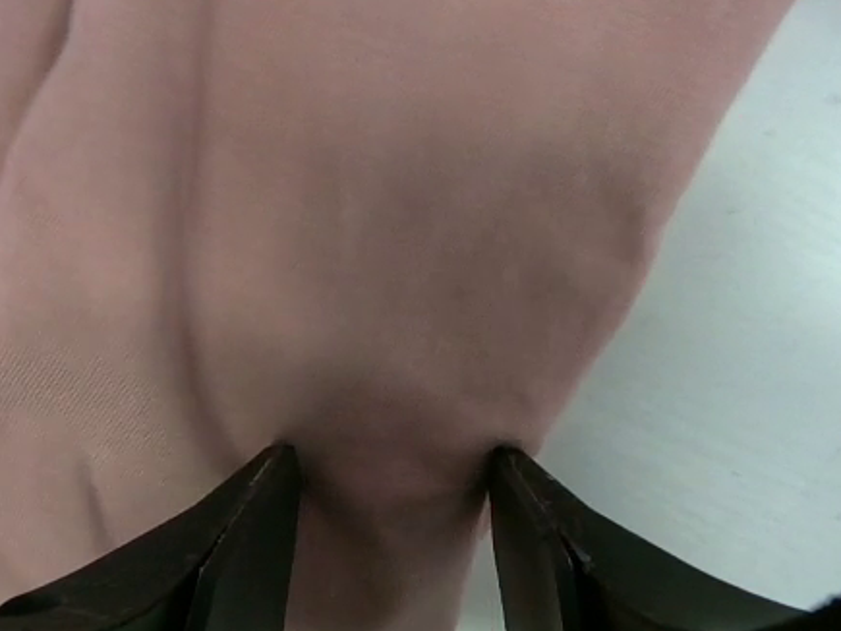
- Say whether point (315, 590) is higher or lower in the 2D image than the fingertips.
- Lower.
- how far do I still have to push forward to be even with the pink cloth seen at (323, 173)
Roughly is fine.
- 3 centimetres.
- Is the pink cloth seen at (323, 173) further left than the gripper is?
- Yes.
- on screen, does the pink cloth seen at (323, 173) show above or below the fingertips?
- Above.
